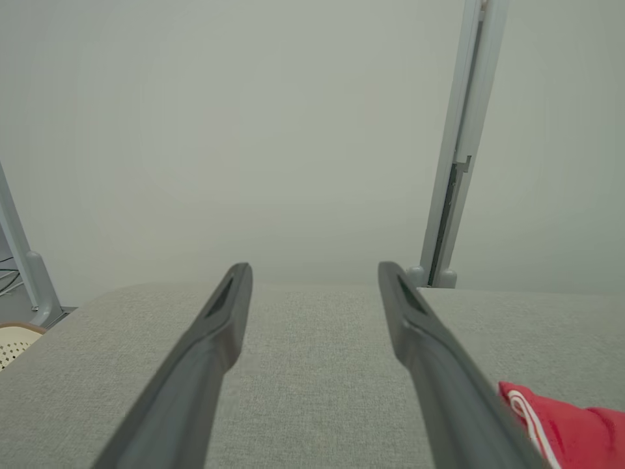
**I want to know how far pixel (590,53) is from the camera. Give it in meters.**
~0.559 m.

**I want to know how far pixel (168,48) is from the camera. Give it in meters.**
~0.627 m.

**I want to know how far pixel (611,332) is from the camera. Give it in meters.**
~0.337 m.

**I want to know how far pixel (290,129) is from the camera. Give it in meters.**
~0.669 m.

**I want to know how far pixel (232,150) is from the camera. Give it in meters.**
~0.694 m.

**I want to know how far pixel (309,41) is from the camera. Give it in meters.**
~0.607 m.

